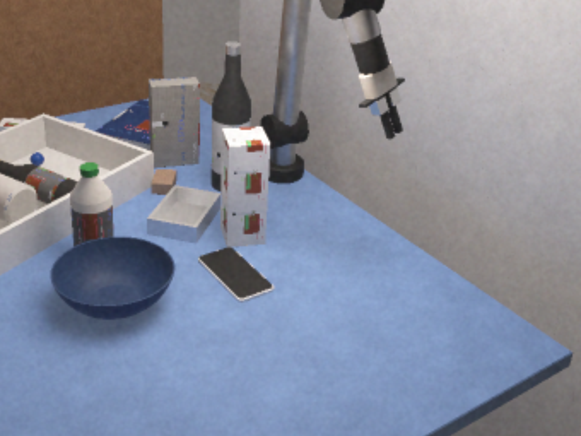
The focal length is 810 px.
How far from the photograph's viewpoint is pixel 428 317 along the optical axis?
1.32m

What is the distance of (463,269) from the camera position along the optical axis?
1.65 m

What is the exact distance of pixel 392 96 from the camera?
1.30 metres

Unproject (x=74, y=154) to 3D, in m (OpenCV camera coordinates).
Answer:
(-0.455, -0.136, 1.726)

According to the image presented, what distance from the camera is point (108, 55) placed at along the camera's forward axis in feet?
6.87

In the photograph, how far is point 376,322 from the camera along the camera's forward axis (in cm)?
130.6

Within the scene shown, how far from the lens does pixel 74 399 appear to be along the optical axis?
1.13 meters

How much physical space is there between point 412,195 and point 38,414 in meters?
0.91

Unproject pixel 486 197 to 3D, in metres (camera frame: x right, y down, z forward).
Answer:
(0.376, -0.040, 1.544)

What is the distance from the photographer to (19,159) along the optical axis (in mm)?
1707

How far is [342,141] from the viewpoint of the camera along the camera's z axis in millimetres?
1870

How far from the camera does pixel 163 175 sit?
1636 millimetres

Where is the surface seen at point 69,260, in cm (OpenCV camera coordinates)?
(-35.4, 6.7, 132.4)
